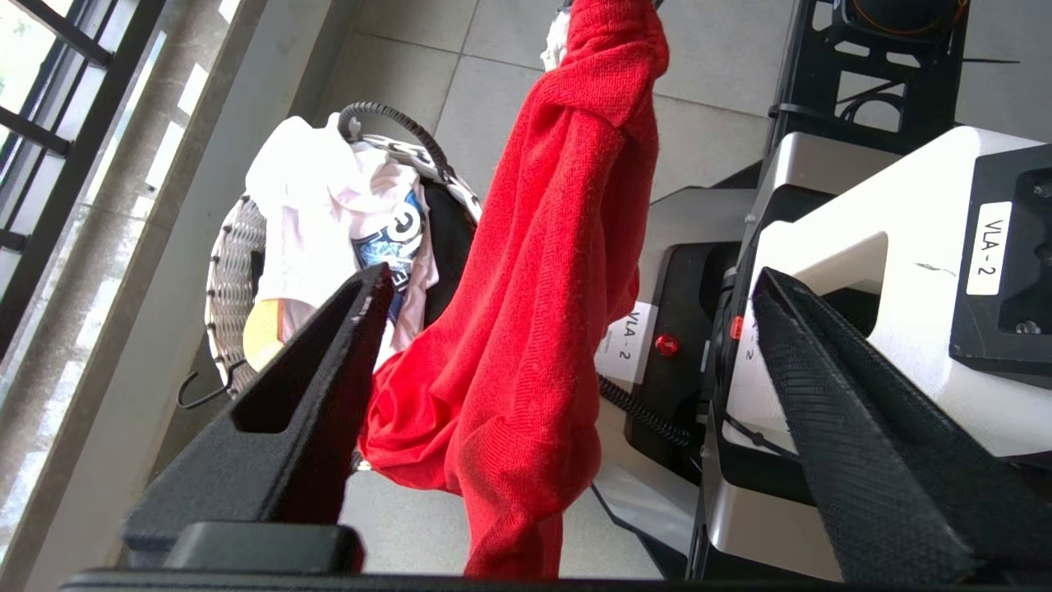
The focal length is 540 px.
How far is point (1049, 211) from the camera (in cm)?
21.4
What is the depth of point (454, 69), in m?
1.038
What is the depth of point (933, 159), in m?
0.262
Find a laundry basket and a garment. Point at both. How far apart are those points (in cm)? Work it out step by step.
Laundry basket: at (235, 265), depth ~ 65.1 cm
Garment: at (341, 200), depth ~ 62.7 cm
Difference in the image plane ~ 15.8 cm
Depth difference = 65.1 - 62.7 = 2.4 cm
Distance = sqrt(difference in the image plane**2 + depth difference**2) = sqrt(15.8**2 + 2.4**2) = 16.0 cm
